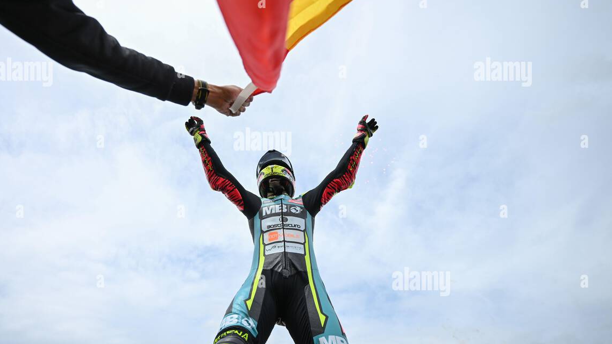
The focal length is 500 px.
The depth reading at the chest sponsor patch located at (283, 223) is 2.81 meters.
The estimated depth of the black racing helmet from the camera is 3.17 meters.
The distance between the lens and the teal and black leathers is 2.66 meters.
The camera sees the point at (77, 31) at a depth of 1.11 meters.
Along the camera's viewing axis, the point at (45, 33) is 1.08 meters out.
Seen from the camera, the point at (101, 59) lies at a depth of 1.14 meters.
